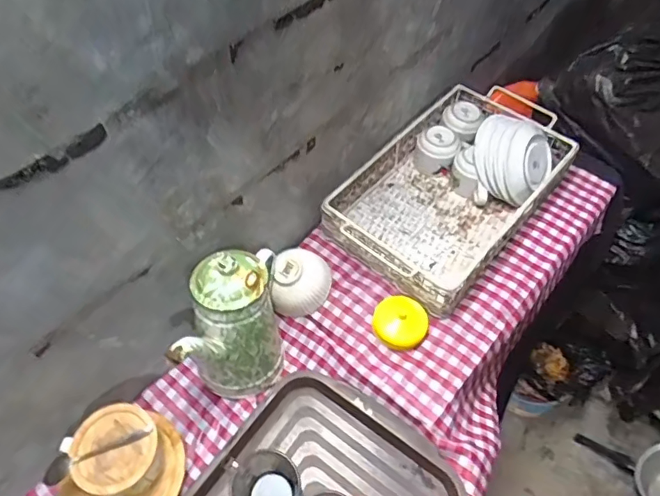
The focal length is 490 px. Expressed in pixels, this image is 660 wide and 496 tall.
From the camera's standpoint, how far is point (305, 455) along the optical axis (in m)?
0.676

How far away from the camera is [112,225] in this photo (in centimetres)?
49.7

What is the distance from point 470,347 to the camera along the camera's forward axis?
2.385ft

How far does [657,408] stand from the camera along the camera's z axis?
4.490 feet

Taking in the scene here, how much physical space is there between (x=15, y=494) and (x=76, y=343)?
0.227 metres

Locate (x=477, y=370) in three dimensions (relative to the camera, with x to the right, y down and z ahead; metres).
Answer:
(0.219, 0.182, 0.726)

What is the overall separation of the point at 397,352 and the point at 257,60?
44.7 cm

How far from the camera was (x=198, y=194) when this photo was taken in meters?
0.577

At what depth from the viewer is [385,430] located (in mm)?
688

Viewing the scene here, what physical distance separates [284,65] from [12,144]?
0.300 metres

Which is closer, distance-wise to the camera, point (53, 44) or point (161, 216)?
point (53, 44)

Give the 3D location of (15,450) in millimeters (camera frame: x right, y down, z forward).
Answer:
(-365, 235, 570)

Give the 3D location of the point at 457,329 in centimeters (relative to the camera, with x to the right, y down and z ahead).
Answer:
(19.3, 12.3, 74.4)

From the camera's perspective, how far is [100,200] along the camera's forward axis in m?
0.466

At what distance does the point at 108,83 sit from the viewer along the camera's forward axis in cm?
40.8

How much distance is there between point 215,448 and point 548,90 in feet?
2.790

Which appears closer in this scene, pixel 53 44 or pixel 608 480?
pixel 53 44

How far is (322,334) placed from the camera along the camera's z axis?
759mm

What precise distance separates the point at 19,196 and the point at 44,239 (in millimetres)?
58

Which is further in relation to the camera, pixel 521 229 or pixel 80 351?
pixel 521 229

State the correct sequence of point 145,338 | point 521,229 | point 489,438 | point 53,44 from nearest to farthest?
point 53,44, point 145,338, point 489,438, point 521,229

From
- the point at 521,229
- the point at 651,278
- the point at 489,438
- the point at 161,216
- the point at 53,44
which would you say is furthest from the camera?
the point at 651,278

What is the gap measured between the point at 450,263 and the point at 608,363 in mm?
804
